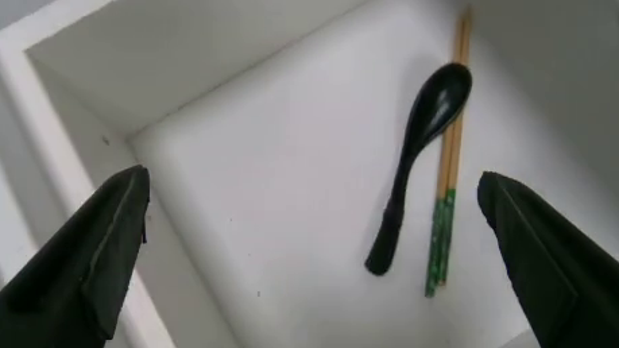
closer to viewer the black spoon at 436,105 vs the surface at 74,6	the surface at 74,6
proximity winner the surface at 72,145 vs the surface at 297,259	the surface at 72,145
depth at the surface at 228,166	0.370 m
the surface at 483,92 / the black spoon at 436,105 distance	0.062 m
